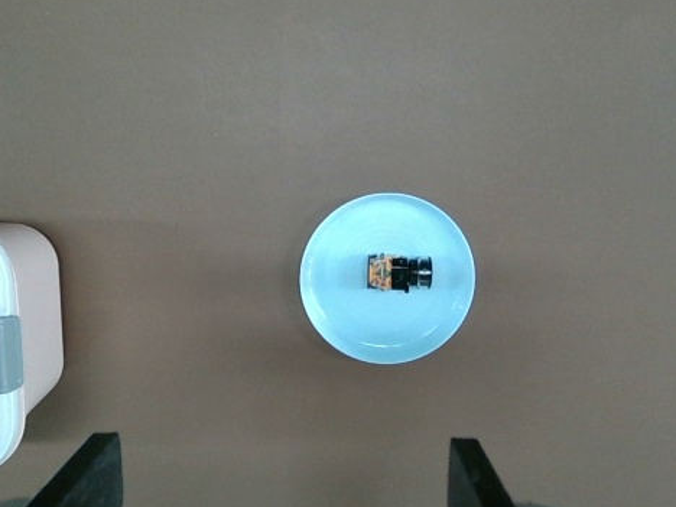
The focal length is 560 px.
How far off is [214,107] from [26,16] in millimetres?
214

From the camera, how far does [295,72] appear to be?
57.4 centimetres

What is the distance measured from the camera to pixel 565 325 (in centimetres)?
61.8

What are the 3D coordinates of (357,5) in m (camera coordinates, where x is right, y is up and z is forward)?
(0.020, 0.252, 0.563)

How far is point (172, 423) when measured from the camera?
637 mm

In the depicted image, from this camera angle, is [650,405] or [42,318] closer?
[42,318]

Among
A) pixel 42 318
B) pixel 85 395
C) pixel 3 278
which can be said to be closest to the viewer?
pixel 3 278

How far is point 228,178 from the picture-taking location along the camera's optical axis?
23.27 inches

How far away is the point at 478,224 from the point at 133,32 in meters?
0.41

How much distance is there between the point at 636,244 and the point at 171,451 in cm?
56.7

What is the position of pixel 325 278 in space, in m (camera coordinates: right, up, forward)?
(-0.014, -0.027, 0.608)

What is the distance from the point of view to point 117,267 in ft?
1.99

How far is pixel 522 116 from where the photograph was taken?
0.58 meters

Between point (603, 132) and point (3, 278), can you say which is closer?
point (3, 278)

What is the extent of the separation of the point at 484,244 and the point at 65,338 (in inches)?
18.72

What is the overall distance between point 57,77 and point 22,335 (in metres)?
0.27

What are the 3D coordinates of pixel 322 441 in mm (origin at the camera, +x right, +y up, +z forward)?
(-18, -215, 640)

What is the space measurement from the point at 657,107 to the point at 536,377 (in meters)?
0.31

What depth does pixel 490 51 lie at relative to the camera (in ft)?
1.87

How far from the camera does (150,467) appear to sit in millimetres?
646

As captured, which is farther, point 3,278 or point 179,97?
point 179,97

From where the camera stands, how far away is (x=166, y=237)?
0.60 meters

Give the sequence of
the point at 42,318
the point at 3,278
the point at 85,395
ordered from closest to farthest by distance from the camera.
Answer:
the point at 3,278 → the point at 42,318 → the point at 85,395
